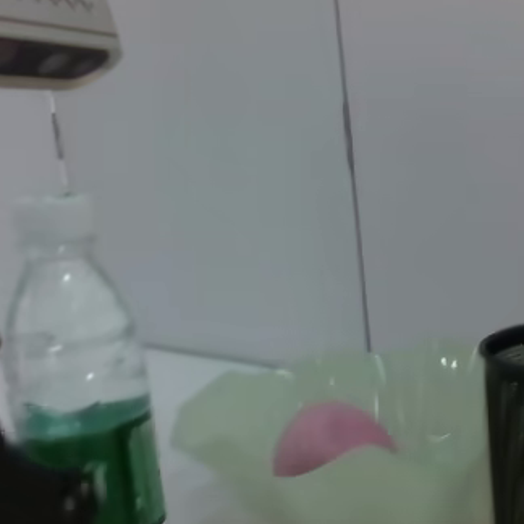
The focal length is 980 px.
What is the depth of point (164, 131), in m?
0.86
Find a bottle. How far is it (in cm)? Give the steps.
Location: (76, 367)
Edges: (12, 412), (148, 394)
Apparent span = sqrt((148 - 12)^2 + (412 - 394)^2) = 137 px
Physical span ≈ 5.6 cm
Depth = focal length * physical span / apparent span = 980 * 5.6 / 137 = 40.1 cm
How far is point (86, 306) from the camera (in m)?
0.42
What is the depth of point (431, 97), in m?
0.65
